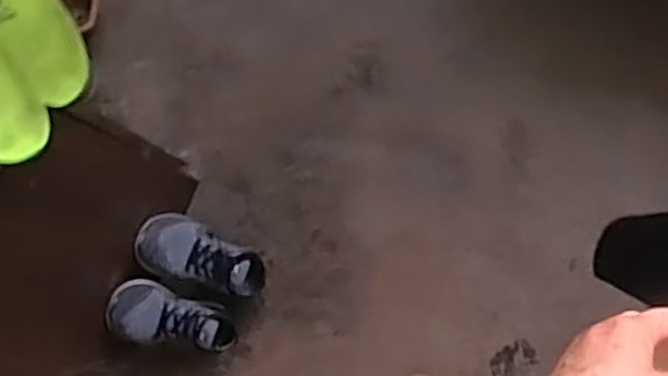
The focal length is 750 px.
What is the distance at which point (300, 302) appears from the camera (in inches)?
52.73

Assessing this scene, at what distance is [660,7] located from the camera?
4.415 feet

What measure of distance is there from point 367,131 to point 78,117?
0.591 metres

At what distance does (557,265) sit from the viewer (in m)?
1.314

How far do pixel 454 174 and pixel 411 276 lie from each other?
0.655 feet

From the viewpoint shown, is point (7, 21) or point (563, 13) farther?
point (563, 13)

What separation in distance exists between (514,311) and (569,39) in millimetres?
491

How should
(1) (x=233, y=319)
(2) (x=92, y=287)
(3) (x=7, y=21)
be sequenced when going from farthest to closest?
(1) (x=233, y=319)
(2) (x=92, y=287)
(3) (x=7, y=21)

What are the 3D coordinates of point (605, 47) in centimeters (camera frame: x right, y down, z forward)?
(47.7, -24.7, 134.8)

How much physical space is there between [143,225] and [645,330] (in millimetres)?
871

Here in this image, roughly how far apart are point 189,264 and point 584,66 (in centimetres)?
76.9

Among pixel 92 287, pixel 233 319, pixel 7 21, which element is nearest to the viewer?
pixel 7 21

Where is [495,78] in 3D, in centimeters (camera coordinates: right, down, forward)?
(29.1, -19.9, 137.8)

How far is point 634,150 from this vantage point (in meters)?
1.321

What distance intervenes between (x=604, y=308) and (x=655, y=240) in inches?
18.81

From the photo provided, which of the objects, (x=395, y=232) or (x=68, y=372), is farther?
(x=395, y=232)

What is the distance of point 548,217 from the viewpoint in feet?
4.363

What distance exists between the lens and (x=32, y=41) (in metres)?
0.693

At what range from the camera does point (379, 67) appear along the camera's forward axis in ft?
4.611

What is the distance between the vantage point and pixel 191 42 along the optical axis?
4.641 feet

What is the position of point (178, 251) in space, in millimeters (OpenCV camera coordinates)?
(-247, 101, 1186)

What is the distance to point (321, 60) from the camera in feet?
4.650

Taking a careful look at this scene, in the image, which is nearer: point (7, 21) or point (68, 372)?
point (7, 21)
